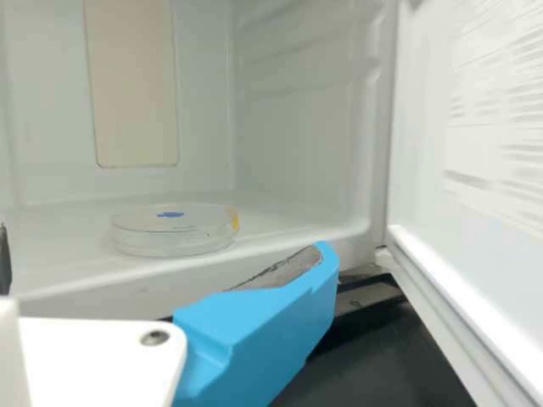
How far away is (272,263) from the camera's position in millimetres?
281

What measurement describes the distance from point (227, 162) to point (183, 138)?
0.07m

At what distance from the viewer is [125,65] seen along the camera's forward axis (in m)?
0.45

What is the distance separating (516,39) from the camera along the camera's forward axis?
0.448ft

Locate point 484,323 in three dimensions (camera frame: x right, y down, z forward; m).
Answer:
(0.081, 0.046, 0.144)

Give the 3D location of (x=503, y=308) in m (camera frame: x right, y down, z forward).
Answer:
(0.087, 0.040, 0.142)

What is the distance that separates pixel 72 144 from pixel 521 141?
1.460ft

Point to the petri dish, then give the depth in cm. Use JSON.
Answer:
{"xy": [175, 233], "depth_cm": 31.8}

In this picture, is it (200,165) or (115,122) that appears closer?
(115,122)

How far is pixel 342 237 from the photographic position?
0.32 meters

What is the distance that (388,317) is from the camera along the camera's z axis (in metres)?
0.31

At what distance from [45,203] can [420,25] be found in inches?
16.52

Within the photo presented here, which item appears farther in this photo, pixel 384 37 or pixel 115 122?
pixel 115 122

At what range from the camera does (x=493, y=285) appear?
5.93 inches

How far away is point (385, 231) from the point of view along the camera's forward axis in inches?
13.14

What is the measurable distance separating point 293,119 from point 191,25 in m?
0.20

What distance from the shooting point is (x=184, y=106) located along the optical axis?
0.50m

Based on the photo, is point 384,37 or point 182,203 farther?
point 182,203
